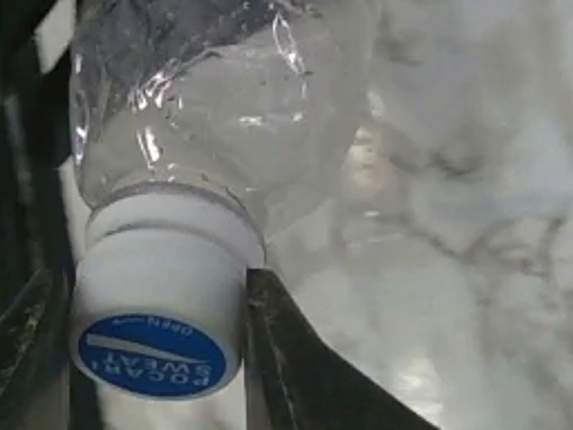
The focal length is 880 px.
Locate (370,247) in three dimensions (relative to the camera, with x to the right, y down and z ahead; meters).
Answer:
(0.037, 0.014, 0.407)

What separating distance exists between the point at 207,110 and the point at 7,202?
1.150ft

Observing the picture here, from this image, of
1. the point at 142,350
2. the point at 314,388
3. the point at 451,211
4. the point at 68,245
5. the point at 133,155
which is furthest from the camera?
the point at 68,245

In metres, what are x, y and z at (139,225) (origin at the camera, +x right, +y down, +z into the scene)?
(-0.025, 0.002, 0.147)

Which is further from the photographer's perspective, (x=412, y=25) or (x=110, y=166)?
(x=412, y=25)

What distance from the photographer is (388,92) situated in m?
0.400

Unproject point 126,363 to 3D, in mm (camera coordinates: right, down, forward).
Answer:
(-26, 24, 141)

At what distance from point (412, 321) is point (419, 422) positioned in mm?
319

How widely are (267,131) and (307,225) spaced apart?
0.243 meters

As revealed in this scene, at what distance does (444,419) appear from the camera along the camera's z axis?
1.306 feet

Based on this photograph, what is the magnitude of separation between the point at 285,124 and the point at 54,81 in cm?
7.5

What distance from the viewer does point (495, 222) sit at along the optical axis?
38.5 cm

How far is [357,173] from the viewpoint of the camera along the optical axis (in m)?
0.408

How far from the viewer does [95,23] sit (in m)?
0.184

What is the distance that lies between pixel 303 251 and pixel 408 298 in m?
0.054

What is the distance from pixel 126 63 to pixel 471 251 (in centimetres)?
24.6

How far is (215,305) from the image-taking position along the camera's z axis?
13.7cm

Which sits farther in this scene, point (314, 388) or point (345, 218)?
point (345, 218)

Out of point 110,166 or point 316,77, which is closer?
point 110,166

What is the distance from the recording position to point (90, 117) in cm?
17.2

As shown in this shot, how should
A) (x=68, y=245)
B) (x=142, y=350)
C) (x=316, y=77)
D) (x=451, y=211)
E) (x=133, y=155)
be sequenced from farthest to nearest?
1. (x=68, y=245)
2. (x=451, y=211)
3. (x=316, y=77)
4. (x=133, y=155)
5. (x=142, y=350)

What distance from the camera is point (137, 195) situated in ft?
0.496

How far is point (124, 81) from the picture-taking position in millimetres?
173
